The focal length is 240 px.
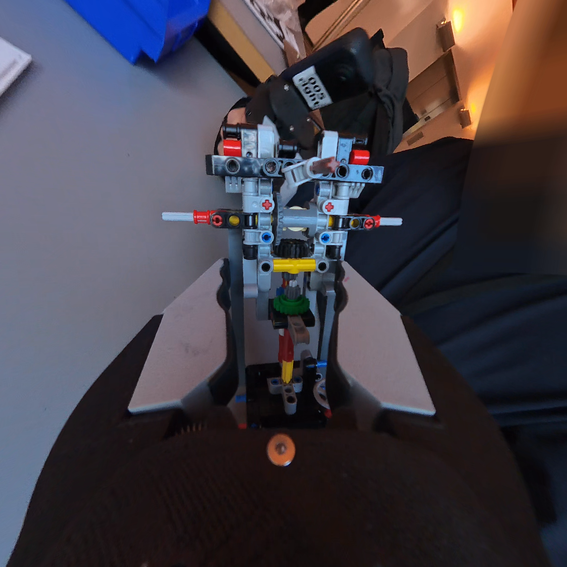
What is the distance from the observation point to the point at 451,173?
34.5 centimetres

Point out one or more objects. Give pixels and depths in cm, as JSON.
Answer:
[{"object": "blue bin", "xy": [141, 24], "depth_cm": 25.0}]

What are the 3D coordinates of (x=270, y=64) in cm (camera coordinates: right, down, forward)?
(-2.6, -42.6, 46.3)

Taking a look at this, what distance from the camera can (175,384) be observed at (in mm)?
67

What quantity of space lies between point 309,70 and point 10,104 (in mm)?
245

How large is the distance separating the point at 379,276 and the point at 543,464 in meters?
0.240

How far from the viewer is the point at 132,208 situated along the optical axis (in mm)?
216

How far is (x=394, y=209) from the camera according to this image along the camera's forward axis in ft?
1.196

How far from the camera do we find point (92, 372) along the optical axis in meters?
0.154

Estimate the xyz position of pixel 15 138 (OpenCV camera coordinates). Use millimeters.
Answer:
(-191, -103, 169)

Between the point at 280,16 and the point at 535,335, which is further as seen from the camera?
the point at 280,16

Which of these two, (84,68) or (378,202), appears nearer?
(84,68)

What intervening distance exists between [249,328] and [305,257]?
15.4 cm

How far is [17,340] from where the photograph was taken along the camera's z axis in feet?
0.442

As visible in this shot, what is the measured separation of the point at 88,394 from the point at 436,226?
15.51 inches

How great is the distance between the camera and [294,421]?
0.144 m

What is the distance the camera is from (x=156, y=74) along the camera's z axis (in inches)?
12.17

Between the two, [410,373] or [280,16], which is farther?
[280,16]
